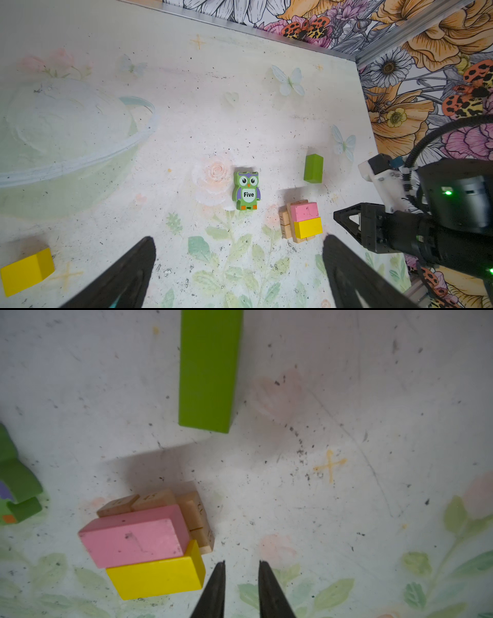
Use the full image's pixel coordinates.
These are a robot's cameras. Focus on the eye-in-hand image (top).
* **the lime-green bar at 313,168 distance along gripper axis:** 11.1 in
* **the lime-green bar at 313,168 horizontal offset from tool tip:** right 7.0 in
